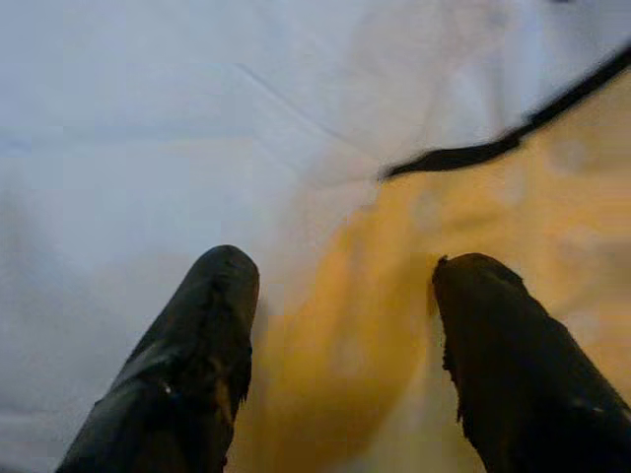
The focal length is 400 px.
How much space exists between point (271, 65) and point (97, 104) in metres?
0.06

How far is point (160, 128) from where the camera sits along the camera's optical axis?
0.13 meters

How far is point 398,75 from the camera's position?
159mm

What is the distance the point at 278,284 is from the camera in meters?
0.12

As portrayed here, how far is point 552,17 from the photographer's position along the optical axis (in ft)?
0.61

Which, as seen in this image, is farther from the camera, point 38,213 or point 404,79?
point 404,79

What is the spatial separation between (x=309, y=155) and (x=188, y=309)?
0.08 m

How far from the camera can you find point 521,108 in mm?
151

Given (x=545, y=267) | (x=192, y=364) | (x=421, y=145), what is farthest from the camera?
(x=421, y=145)

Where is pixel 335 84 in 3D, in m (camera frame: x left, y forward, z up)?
(-0.008, 0.154, 0.058)

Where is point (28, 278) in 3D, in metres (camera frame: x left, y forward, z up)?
(0.080, 0.112, -0.012)

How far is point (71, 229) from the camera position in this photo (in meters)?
0.12

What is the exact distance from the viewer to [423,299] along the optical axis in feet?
0.37

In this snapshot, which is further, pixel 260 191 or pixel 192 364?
pixel 260 191

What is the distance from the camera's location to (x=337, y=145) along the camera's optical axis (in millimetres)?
139

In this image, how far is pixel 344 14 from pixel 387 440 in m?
0.16

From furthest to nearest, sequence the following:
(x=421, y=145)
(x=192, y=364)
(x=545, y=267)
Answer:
(x=421, y=145) > (x=545, y=267) > (x=192, y=364)

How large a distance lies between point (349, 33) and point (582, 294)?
0.13 metres

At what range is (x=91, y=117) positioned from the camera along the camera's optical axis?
0.13 metres

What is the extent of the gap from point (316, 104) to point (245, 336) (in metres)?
0.10

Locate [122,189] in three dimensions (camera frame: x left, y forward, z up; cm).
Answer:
(5.8, 12.2, 1.4)

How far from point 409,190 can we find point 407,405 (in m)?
0.06

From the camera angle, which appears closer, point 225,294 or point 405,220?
point 225,294
